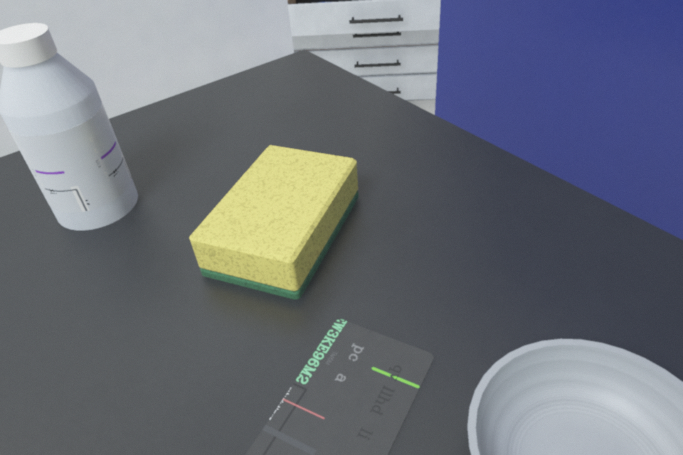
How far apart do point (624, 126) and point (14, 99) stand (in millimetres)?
519

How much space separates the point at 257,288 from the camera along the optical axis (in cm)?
29.9

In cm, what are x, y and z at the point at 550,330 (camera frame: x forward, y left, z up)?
(26.8, -10.4, -5.1)

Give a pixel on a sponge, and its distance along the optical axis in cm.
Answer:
[277,221], 29.8 cm

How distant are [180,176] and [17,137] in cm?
10.8

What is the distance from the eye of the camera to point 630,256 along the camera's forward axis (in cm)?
30.3

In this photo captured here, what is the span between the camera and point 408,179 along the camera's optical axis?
372 millimetres

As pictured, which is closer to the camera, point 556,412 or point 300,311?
point 556,412

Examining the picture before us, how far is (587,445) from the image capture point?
21.9 centimetres

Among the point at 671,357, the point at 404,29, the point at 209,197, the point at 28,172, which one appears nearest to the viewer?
the point at 671,357

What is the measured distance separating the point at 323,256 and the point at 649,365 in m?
0.171

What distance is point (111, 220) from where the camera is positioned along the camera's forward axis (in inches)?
13.99

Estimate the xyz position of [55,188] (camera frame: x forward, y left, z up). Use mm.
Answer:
(331, 176, 24)

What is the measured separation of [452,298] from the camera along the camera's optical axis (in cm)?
28.8

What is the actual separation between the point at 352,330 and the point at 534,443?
0.323 feet

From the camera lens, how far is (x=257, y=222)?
298 millimetres

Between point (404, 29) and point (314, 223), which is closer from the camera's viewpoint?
point (314, 223)

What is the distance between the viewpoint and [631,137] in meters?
0.533
